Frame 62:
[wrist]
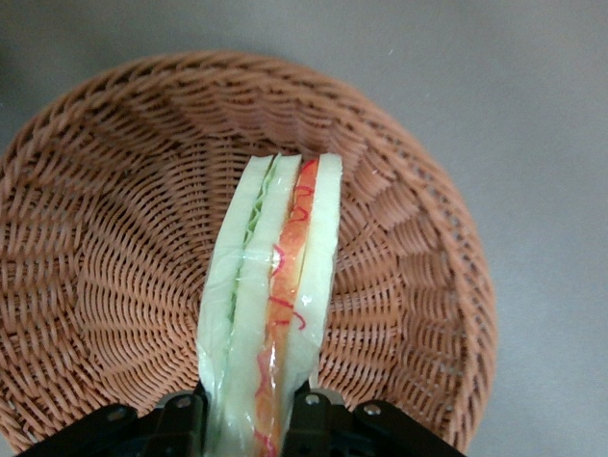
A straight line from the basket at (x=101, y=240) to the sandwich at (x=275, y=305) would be 15.6 cm long.
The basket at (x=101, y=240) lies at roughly 23.9 cm from the camera.
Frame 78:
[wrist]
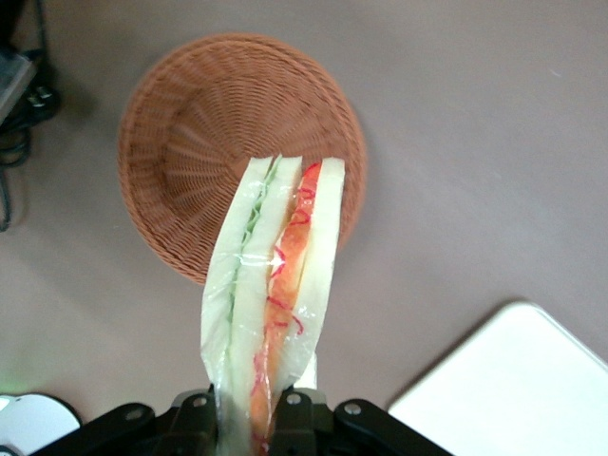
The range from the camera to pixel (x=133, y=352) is 56.5 cm.
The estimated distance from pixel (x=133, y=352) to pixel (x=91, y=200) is 23.8 cm.
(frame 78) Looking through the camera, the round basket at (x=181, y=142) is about 45.8 cm away.
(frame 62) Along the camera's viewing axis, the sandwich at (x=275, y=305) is 14.1 cm out.
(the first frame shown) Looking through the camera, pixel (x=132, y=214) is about 23.4 cm away.
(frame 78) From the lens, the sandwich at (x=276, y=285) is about 14.2 cm away.
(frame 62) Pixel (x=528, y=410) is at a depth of 24.2 cm.
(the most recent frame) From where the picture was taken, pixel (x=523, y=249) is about 44.8 cm away.
